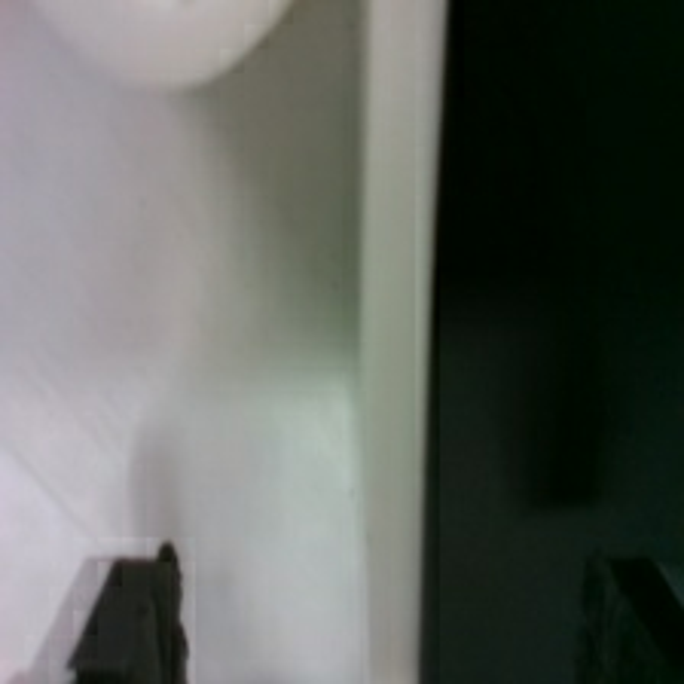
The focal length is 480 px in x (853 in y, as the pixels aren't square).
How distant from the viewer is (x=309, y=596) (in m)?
0.11
